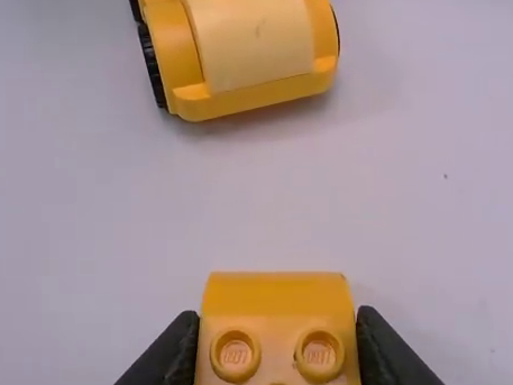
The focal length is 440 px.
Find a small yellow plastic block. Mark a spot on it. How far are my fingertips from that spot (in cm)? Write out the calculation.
Where the fingertips would meet: at (279, 334), depth ~ 9.5 cm
Small yellow plastic block: at (276, 370), depth ~ 8.3 cm
Ahead = object depth - fingertip depth = 8.3 - 9.5 = -1.2 cm
Right of the fingertips ~ -0.1 cm
Down from the fingertips ~ 0.2 cm
Total distance = sqrt(ahead**2 + right**2 + down**2) = sqrt((-1.2)**2 + (-0.1)**2 + 0.2**2) = 1.2 cm
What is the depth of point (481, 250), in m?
0.122
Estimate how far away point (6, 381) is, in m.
0.100
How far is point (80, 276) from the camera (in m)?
0.115
